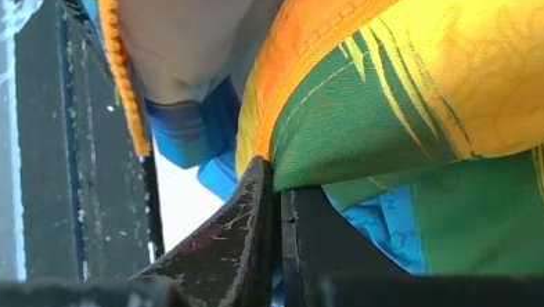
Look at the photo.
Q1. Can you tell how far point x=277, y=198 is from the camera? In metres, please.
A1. About 0.121 metres.

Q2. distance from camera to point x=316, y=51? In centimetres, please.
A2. Somewhere near 12.3 centimetres.

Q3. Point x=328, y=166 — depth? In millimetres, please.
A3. Maybe 122 millimetres.

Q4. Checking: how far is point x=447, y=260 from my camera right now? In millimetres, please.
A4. 235 millimetres, roughly.

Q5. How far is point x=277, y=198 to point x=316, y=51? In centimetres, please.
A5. Just about 3.1 centimetres.

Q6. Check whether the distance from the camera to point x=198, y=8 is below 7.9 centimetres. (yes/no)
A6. no

